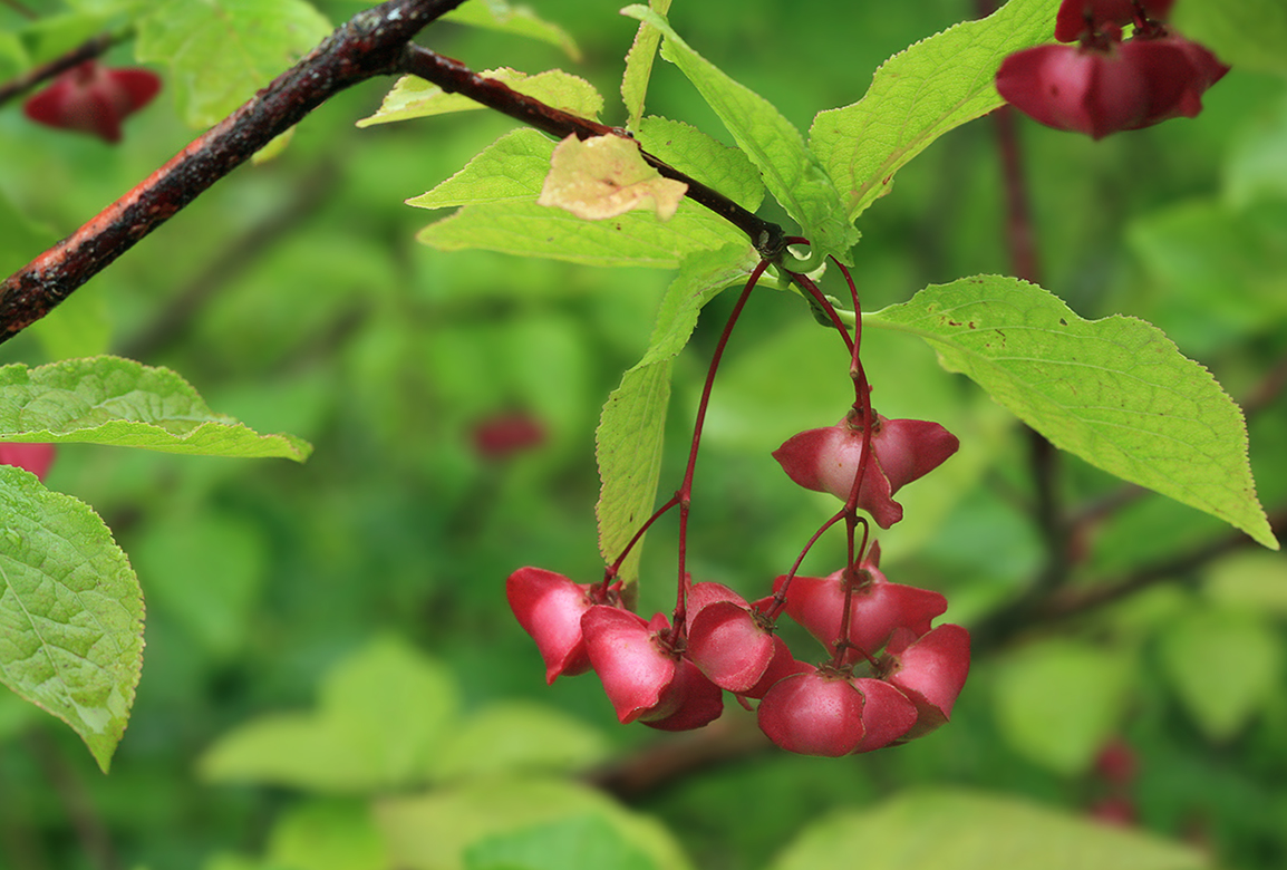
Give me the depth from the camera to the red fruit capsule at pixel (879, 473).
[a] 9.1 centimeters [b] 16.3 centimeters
[b]
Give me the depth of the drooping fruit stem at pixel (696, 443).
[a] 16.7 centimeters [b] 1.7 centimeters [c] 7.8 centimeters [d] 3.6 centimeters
[a]
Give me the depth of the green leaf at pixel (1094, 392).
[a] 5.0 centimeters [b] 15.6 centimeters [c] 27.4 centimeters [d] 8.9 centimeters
[b]
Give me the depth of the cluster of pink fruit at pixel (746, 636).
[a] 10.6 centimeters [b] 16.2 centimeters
[b]
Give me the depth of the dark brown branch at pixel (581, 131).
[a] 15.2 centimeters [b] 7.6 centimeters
[a]
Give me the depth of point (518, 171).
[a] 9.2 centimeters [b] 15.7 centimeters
[b]
